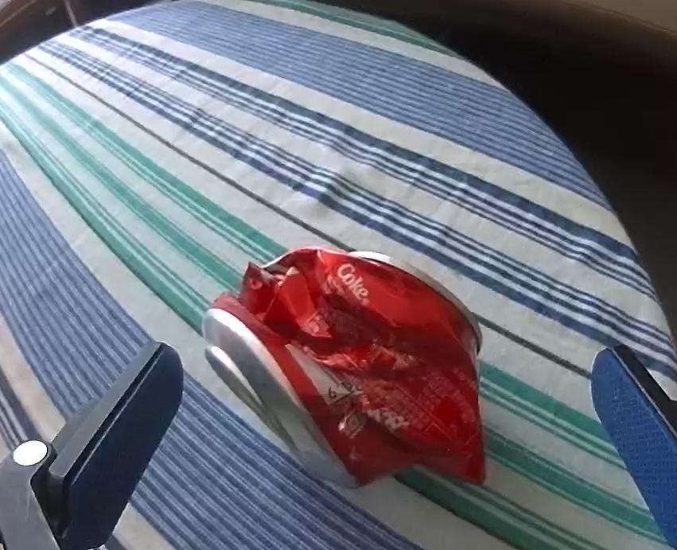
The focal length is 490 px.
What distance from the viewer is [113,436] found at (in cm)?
8.6

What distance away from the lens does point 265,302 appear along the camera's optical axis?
0.134 meters

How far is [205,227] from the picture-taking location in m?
0.221

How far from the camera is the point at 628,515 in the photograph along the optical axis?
126 millimetres

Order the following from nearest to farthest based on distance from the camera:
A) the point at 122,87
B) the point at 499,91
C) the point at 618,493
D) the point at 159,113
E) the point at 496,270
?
the point at 618,493, the point at 496,270, the point at 499,91, the point at 159,113, the point at 122,87

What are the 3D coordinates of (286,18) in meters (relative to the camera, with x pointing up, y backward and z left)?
(0.181, -0.317, 0.040)

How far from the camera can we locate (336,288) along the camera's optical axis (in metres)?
0.130

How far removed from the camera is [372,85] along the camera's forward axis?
257 mm

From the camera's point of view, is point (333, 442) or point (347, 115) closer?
point (333, 442)

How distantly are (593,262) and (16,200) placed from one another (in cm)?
31.9

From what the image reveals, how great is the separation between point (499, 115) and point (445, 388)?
0.163 meters

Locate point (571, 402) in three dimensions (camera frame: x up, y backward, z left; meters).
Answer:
(-0.046, -0.152, -0.078)

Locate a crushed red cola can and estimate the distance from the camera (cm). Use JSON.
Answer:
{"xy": [365, 367], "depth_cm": 11.9}

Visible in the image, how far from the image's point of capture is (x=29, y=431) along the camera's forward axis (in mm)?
177

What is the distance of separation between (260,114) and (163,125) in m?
0.063

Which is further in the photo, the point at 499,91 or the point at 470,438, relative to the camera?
the point at 499,91

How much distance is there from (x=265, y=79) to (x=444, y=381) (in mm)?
224

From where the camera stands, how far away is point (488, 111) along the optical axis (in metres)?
0.232
